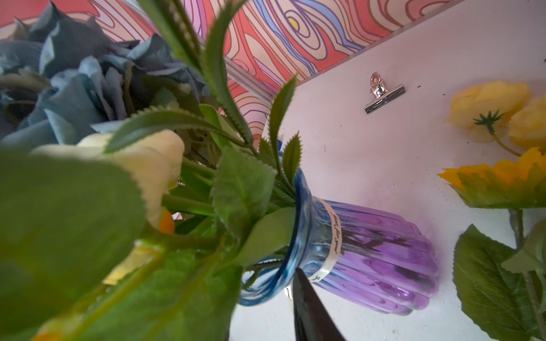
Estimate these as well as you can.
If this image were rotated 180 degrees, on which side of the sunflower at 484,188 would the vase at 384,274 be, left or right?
right

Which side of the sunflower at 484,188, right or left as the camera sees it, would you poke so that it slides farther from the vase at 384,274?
left

